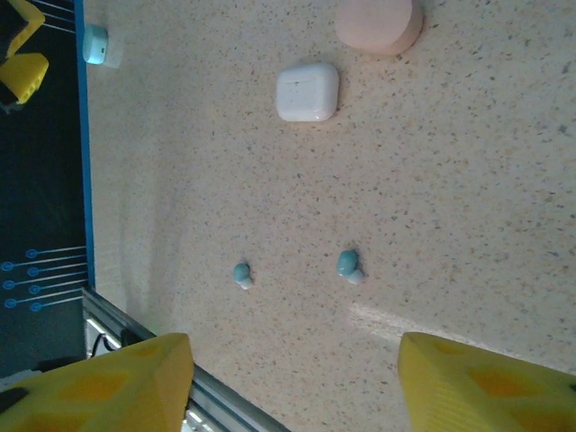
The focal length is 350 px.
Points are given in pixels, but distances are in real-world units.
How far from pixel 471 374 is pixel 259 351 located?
0.332 metres

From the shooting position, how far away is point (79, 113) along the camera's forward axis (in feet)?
2.315

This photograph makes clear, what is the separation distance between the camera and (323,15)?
284mm

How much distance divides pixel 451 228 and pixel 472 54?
0.356 feet

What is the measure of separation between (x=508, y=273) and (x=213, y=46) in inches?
13.91

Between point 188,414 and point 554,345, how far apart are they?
1.497ft

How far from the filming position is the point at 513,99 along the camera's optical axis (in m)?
0.202

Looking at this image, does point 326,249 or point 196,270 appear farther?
point 196,270

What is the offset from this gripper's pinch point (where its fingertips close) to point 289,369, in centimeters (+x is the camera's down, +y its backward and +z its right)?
(11.3, -25.2, -0.1)

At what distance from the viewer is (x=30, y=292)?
68.7 cm

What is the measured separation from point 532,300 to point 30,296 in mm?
820

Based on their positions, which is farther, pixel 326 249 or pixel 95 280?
pixel 95 280

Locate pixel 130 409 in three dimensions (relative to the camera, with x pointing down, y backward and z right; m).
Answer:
(0.033, -0.061, -0.028)

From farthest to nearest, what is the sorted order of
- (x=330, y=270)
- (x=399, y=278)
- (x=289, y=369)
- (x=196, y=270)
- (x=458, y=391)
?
1. (x=196, y=270)
2. (x=289, y=369)
3. (x=330, y=270)
4. (x=399, y=278)
5. (x=458, y=391)

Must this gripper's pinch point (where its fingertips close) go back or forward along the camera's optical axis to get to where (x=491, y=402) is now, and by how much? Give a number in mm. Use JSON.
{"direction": "back", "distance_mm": 35}

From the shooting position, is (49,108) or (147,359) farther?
(49,108)

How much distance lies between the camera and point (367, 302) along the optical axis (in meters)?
0.279

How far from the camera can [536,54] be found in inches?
7.59

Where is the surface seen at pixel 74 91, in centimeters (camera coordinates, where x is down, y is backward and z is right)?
(-25.7, -69.8, -43.1)

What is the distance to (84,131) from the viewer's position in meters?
0.699

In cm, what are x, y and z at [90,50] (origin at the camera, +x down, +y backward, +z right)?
(-27.1, -55.9, -31.9)

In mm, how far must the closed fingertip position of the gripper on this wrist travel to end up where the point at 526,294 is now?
178

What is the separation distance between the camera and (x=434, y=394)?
0.072m

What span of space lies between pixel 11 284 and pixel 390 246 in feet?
2.406

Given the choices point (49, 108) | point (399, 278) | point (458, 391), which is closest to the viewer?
point (458, 391)

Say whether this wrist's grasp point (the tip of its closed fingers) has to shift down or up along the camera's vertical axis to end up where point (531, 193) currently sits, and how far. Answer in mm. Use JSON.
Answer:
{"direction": "up", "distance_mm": 49}

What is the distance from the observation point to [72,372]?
2.74 inches
